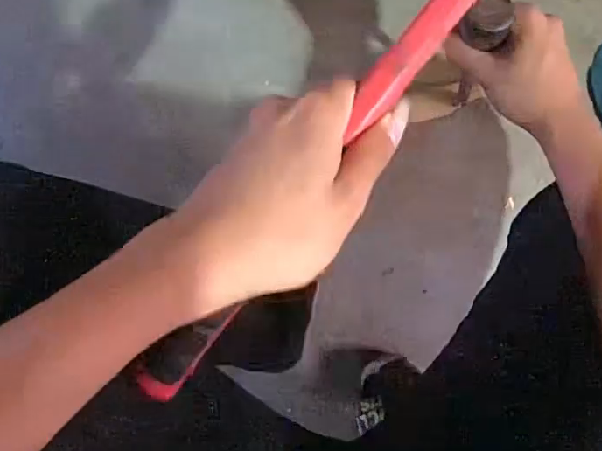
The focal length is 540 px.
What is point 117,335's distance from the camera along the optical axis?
0.225 meters

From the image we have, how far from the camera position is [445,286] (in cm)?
63.4

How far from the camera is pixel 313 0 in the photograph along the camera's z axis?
0.659m

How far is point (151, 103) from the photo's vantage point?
0.699 meters

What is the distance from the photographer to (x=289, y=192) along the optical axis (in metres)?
0.225
